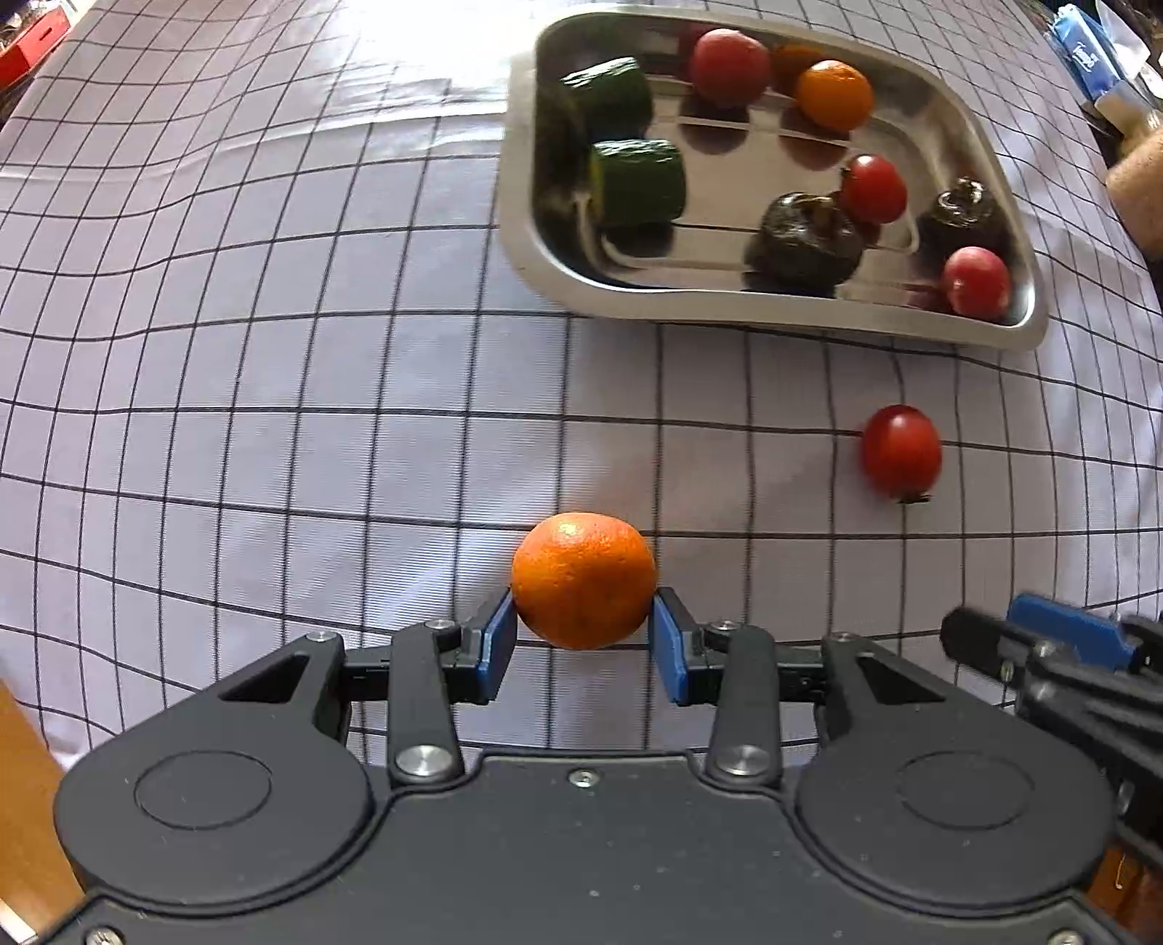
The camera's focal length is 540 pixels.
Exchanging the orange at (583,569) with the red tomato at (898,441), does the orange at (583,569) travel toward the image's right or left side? Right.
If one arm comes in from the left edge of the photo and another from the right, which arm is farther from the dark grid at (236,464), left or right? Right.
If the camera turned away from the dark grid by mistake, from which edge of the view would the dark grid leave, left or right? Left.
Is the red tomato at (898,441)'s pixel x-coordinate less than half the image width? No.
